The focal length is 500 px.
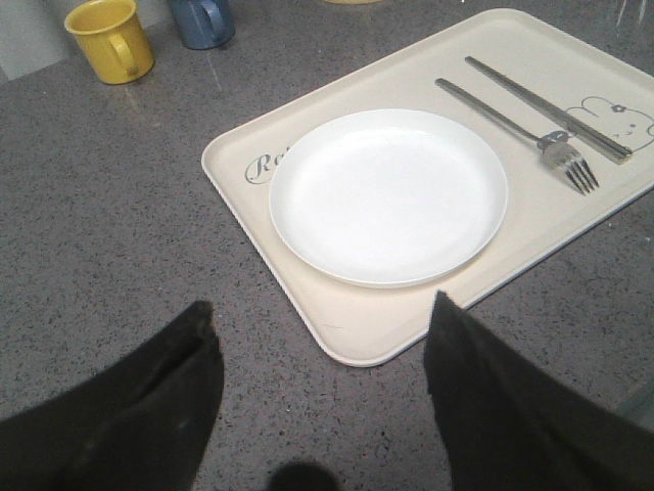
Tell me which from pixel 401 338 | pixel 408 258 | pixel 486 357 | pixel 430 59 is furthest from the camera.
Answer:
pixel 430 59

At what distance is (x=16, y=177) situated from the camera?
485 millimetres

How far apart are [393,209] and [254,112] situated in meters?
0.195

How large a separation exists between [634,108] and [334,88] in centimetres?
26.9

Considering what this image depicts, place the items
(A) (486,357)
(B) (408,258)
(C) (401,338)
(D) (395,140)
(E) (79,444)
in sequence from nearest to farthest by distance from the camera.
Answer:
(E) (79,444)
(A) (486,357)
(C) (401,338)
(B) (408,258)
(D) (395,140)

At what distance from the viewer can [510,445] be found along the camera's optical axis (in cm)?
7.8

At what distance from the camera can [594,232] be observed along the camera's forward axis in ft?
1.199

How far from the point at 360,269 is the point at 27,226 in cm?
29.6

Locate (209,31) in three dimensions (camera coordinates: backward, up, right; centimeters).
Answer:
(-57.3, 21.7, -13.4)

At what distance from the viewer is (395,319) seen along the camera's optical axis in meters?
0.339

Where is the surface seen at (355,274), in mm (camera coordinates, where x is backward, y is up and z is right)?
(-362, -37, 20)

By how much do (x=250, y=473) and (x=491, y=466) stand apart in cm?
23.9

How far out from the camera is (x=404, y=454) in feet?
0.937

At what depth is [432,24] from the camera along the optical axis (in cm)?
57.1

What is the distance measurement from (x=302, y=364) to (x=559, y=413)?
0.267 m

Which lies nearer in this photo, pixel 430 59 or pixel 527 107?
pixel 527 107

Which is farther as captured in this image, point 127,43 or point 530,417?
point 127,43

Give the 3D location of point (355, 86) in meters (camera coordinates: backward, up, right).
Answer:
(-0.508, 0.138, 0.028)

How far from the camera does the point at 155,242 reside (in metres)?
0.409

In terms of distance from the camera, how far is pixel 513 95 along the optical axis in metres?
0.471

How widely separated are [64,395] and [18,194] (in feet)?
1.534

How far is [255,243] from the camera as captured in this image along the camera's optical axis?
1.247 feet

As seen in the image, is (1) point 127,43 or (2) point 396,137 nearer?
(2) point 396,137
